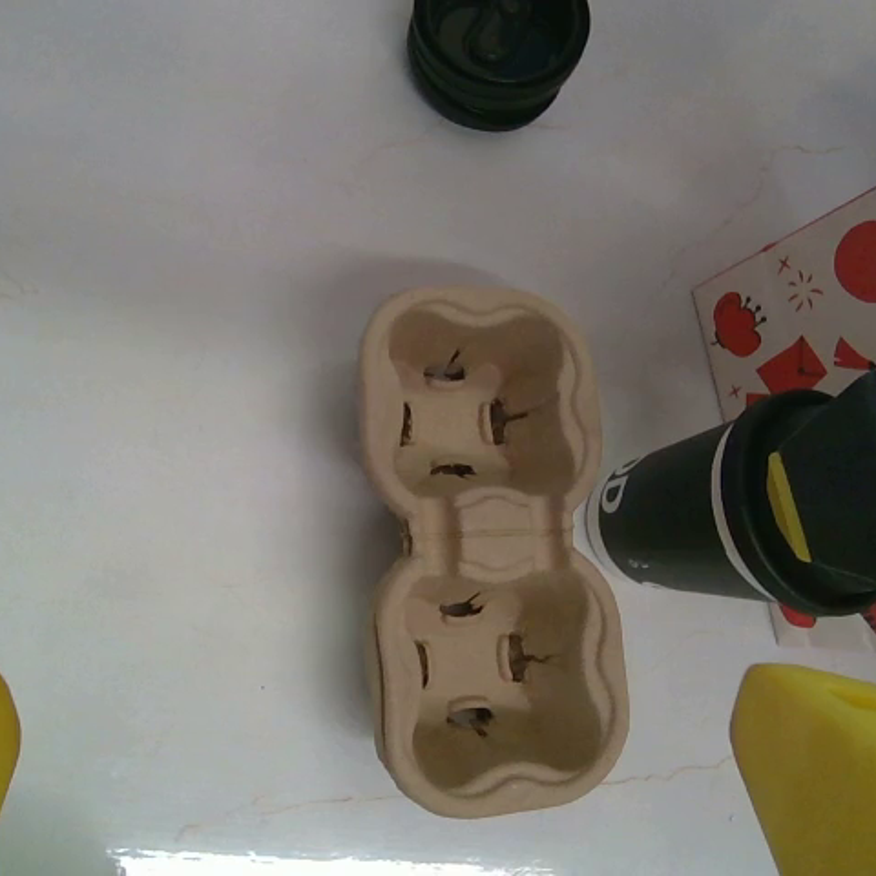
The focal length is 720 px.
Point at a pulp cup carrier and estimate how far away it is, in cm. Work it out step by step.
Location: (490, 548)
Opposite edges: (471, 289), (508, 813)
Size in the image = sqrt((508 - 471)^2 + (813 - 289)^2) = 525 px
Actual size: about 20.9 cm
Distance from the camera = focal length * actual size / size in the image = 720 * 20.9 / 525 = 28.7 cm
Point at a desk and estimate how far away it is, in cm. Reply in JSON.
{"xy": [106, 364], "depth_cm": 31.1}
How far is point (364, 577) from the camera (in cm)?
32.8
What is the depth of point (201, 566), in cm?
30.7
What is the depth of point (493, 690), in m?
0.320
